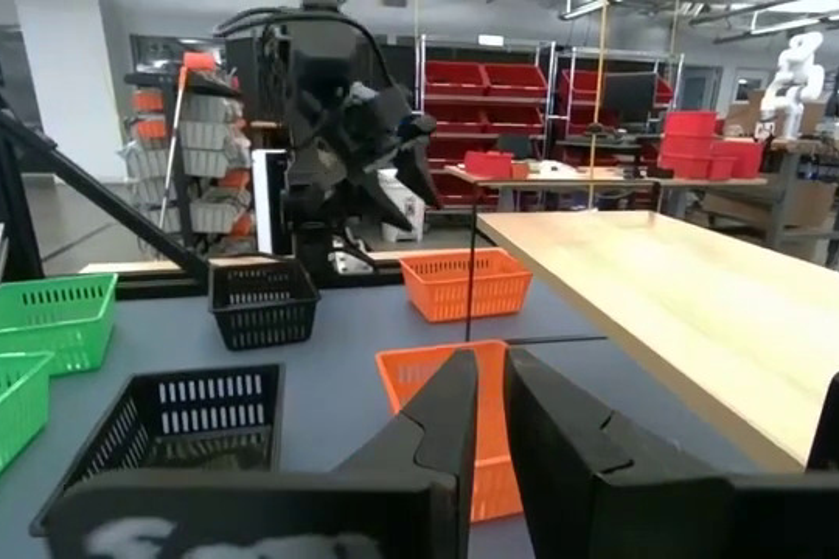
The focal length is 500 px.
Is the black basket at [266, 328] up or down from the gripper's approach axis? down
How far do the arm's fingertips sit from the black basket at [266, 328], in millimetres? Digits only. 426
